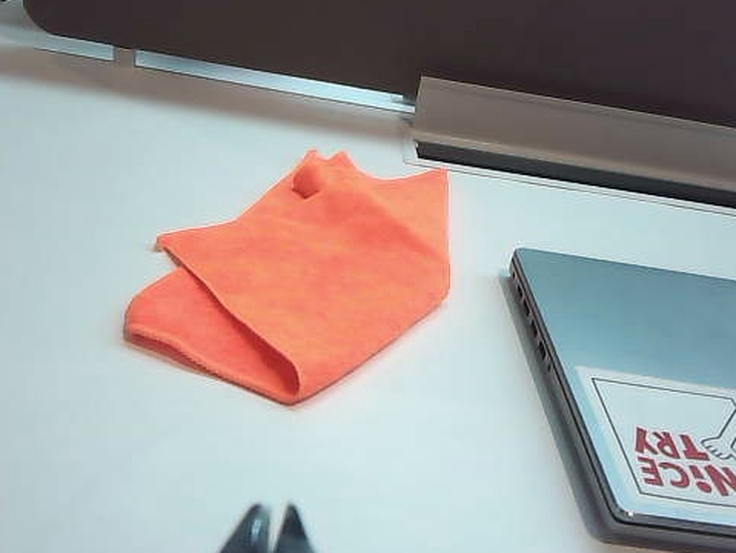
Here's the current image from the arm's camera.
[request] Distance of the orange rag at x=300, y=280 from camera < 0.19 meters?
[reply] no
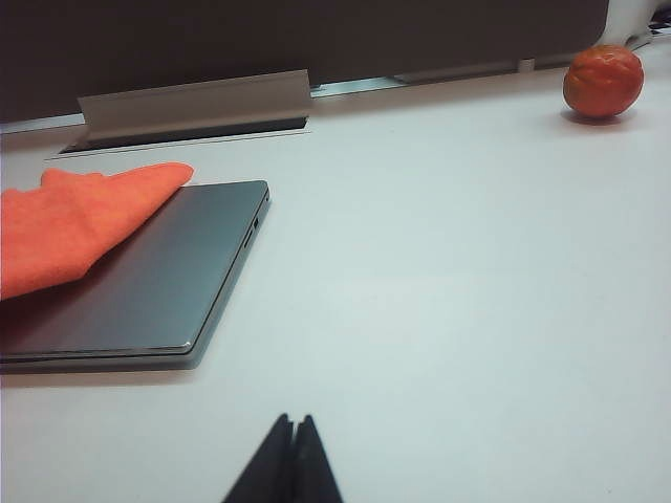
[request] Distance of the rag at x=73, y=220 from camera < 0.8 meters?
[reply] yes
